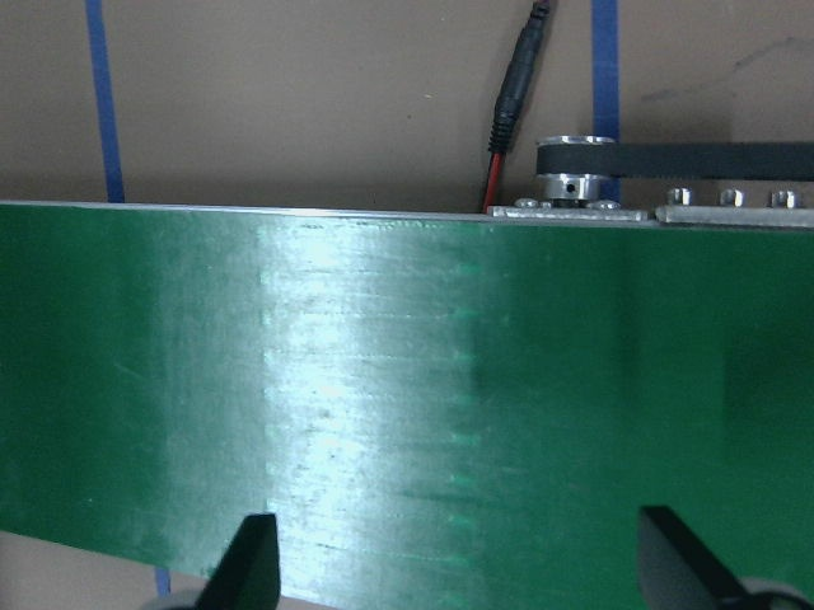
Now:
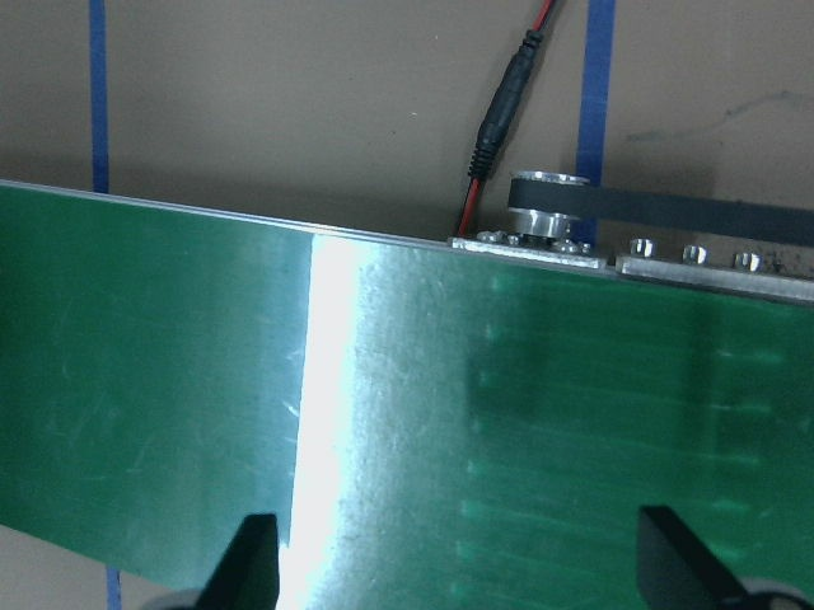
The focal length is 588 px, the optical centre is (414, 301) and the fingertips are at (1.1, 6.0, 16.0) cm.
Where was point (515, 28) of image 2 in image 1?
[521, 3]
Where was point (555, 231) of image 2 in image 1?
[586, 193]
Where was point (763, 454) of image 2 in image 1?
out of view
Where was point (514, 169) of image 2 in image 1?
[536, 138]
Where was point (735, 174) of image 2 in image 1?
[751, 123]
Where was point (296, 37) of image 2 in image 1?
[302, 32]
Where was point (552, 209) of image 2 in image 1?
[582, 170]
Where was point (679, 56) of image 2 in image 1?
[684, 14]
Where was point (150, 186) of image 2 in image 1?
[167, 194]
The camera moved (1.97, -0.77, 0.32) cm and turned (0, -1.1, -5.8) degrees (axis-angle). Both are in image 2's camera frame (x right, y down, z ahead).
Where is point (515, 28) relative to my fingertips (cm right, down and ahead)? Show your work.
Match in image 1: (521, 3)
Lens distortion: small
Without the rotation = (521, 3) rotated by (0, 1.1, 5.8) degrees = (562, 15)
Parallax in x = 562 - 515 = 47 px
Pixels from centre = 562 - 414 = 148 px
Depth = (focal length * move right - pixels from centre * move ahead) / parallax = (588 * 1.97 - 148 * 0.32) / 47 = (1158.36 - 47.36) / 47 = 1111 / 47 = 23.6 cm
Right of the camera = (x - centre x) * depth / focal length = (515 - 414) * 23.6 / 588 = 4.1 cm
Down from the camera = (y - centre y) * depth / focal length = (28 - 301) * 23.6 / 588 = -11.0 cm
From the fingertips = (right, down, depth) - fingertips = (4.1, -11.0, 23.6) - (1.1, 6.0, 16.0) = (3.0, -17.0, 7.6) cm
Would closing now pinch that exact spot? no
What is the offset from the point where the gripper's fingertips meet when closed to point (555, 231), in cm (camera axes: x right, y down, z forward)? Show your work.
Match in image 1: (586, 193)
Lens distortion: small
Without the rotation = (586, 193) rotated by (0, 1.1, 5.8) degrees = (608, 211)
Parallax in x = 608 - 555 = 53 px
Pixels from centre = 608 - 414 = 194 px
Depth = (focal length * move right - pixels from centre * move ahead) / parallax = (588 * 1.97 - 194 * 0.32) / 53 = (1158.36 - 62.08) / 53 = 1096.28 / 53 = 20.7 cm
Right of the camera = (x - centre x) * depth / focal length = (555 - 414) * 20.7 / 588 = 5.0 cm
Down from the camera = (y - centre y) * depth / focal length = (231 - 301) * 20.7 / 588 = -2.5 cm
From the fingertips = (right, down, depth) - fingertips = (5.0, -2.5, 20.7) - (1.1, 6.0, 16.0) = (3.9, -8.5, 4.7) cm
Would closing now pinch that exact spot? no
